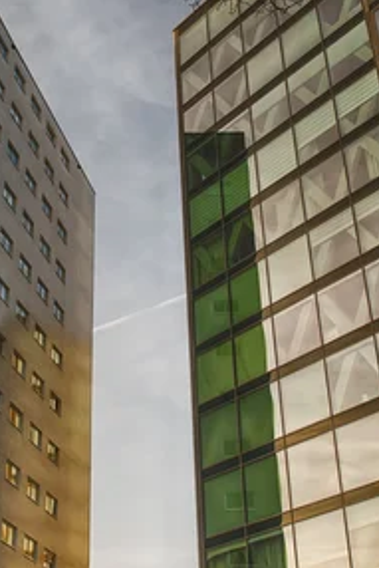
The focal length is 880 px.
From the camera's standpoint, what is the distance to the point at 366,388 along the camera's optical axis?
26.5m

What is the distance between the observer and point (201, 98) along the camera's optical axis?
38099 millimetres

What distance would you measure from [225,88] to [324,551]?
761 inches

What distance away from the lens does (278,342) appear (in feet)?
98.1

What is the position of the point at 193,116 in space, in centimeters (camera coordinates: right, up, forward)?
(18, 733, 3820)

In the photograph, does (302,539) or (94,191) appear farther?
(94,191)

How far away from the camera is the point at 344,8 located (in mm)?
32337

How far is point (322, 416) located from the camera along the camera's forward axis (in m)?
27.4

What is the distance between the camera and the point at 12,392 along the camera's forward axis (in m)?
42.4

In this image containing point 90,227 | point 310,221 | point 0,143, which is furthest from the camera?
point 90,227

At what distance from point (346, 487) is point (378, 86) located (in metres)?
13.2

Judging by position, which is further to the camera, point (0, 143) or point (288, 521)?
point (0, 143)

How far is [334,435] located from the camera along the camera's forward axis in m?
26.8

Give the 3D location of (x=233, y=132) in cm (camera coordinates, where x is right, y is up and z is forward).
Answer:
(177, 618, 3566)

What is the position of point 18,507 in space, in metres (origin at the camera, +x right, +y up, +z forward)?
(-7.90, -10.26, 41.26)

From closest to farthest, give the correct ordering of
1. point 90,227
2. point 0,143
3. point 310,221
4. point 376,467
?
point 376,467
point 310,221
point 0,143
point 90,227

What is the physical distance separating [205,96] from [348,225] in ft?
38.5

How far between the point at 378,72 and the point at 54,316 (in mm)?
26043

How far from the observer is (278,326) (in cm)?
3015

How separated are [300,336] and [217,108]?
12.2m

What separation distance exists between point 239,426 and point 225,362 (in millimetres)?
2555

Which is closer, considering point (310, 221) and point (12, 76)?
point (310, 221)

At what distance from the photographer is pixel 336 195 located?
29.9 metres
